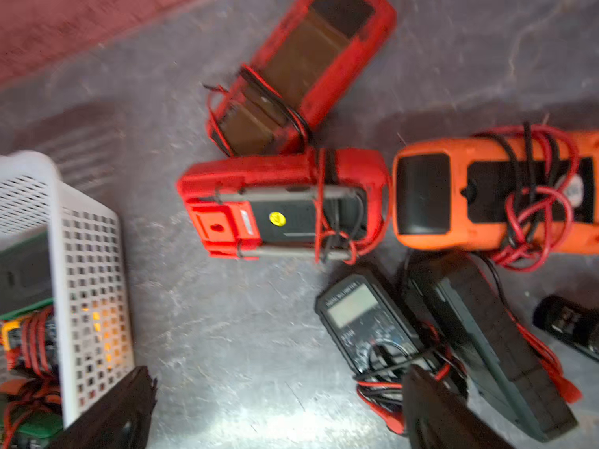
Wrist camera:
1. From the middle of the image, which direction, right or left, should a sideways sweep go so that it reaches the border having never met the orange multimeter @ <514, 192>? Format: JSON
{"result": "left"}
2. To set a cup at the far right of the pair in the image, next to which object should it go, the small black multimeter @ <362, 320> or the orange multimeter @ <514, 192>? Format: JSON
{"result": "the orange multimeter"}
